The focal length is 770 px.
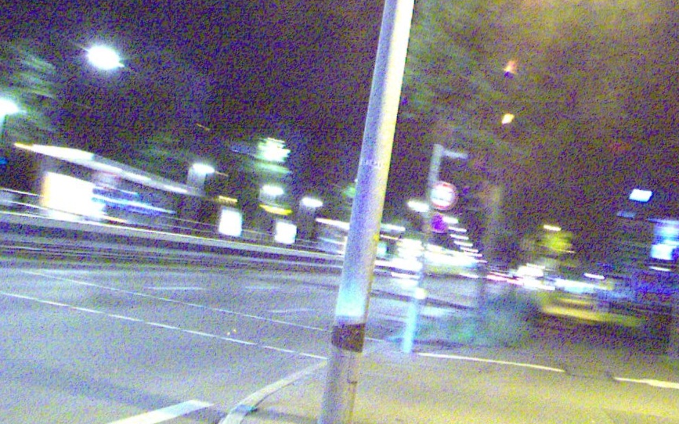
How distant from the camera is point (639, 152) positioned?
20.9 metres

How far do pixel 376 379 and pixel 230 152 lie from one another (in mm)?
68696

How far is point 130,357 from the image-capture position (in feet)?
32.4

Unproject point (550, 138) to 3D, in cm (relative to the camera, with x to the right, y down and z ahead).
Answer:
(518, -172, 1860)

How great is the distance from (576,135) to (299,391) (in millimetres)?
16134

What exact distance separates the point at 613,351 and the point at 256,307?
920cm

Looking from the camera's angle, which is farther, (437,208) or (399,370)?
(437,208)

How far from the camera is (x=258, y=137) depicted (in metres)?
78.1

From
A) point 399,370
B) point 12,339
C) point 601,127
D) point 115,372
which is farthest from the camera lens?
point 601,127

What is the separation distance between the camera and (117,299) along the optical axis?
1627cm

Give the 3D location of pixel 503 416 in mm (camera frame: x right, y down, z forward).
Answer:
(1790, 2143, 8131)

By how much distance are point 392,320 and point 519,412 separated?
1388 cm

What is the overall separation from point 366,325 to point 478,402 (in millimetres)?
2700

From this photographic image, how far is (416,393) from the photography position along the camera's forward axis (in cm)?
924

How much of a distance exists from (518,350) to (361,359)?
33.7 feet

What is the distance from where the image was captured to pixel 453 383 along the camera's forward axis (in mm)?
10284

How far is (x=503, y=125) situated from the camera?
19542mm

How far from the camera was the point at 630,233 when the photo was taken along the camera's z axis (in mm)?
61438

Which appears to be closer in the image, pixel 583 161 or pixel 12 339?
pixel 12 339

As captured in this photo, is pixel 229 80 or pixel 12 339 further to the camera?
pixel 229 80

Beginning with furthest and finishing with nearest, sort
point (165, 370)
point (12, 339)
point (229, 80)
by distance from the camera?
1. point (229, 80)
2. point (12, 339)
3. point (165, 370)

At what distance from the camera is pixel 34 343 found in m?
9.94

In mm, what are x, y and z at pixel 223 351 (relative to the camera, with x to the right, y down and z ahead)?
(-1663, 1975, 11457)
